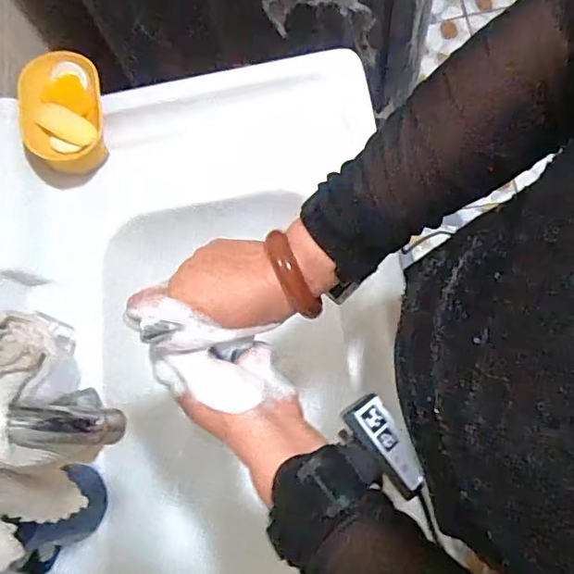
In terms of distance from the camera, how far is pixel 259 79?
2.092 feet

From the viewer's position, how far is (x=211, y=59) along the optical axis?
859 mm

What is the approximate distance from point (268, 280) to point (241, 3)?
0.558 m

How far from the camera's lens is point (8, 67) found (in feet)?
2.341

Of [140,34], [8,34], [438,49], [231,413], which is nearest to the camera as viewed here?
[231,413]

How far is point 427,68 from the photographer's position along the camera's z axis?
1.543 meters

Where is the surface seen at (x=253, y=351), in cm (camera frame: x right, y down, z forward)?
(-2.5, 4.8, 39.8)

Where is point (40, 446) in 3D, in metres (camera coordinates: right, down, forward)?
(-0.141, 0.091, 0.302)

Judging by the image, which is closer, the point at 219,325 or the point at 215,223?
the point at 219,325

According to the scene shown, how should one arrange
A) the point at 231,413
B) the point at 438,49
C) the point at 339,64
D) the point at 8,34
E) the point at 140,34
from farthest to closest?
the point at 438,49, the point at 140,34, the point at 8,34, the point at 339,64, the point at 231,413

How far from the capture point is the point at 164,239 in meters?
0.637

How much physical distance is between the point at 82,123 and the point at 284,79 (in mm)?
246

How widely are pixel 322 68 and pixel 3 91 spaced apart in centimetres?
41.9

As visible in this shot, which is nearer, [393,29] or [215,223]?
[215,223]

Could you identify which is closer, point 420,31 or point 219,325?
point 219,325

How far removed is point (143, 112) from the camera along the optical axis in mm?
665

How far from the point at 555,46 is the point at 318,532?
0.303m

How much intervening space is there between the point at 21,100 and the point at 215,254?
1.363 ft

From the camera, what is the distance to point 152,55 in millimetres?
846

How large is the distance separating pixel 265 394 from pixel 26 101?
1.619ft

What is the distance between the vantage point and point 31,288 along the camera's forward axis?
60.7 cm

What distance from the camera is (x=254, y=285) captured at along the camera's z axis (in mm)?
366

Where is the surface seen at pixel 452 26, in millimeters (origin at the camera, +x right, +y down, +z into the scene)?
(489, -771, 1569)
